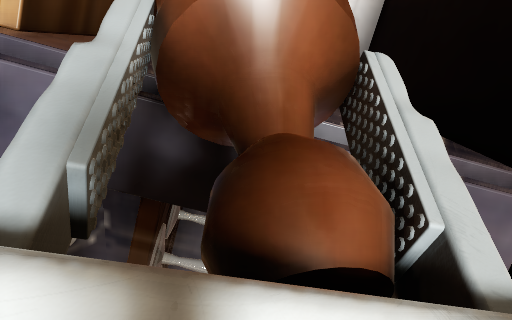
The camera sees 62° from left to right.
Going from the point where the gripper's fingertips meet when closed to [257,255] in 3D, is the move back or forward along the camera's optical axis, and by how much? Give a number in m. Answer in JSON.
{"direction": "back", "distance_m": 0.067}

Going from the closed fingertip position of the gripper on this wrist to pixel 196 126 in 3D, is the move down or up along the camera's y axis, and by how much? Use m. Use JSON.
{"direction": "down", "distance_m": 0.027}

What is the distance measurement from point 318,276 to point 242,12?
0.227ft

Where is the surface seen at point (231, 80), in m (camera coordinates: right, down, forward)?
(-0.006, -0.021, 0.113)

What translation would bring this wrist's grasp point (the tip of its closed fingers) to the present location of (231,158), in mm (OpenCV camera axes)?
(-13, 37, 88)

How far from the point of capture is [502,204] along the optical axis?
24.2 centimetres

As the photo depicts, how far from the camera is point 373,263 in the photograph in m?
0.075

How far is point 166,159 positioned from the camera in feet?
0.748

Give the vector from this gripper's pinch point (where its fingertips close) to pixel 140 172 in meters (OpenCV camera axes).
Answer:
(-0.062, 0.045, 0.088)

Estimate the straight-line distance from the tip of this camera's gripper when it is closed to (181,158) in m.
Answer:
0.103

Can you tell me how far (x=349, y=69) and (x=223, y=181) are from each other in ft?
0.202

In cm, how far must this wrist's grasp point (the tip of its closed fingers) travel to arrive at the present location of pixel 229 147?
9.3

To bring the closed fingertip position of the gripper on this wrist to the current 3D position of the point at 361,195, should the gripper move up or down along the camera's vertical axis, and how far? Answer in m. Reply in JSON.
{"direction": "down", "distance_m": 0.045}

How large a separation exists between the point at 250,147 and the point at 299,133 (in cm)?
1.5

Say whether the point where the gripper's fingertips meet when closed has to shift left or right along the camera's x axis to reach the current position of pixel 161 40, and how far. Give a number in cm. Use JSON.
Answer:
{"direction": "left", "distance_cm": 2.6}

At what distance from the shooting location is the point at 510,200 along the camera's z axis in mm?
242

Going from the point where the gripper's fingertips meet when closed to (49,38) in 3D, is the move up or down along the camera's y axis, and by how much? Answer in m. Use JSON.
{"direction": "up", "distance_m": 0.038}

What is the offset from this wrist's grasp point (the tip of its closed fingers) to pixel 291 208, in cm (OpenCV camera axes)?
(0.7, 4.6, -6.7)

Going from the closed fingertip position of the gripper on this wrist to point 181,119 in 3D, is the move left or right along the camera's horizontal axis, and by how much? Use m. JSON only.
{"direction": "left", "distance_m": 0.023}

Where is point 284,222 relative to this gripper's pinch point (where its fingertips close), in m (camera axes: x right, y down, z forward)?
(0.005, 0.049, -0.067)
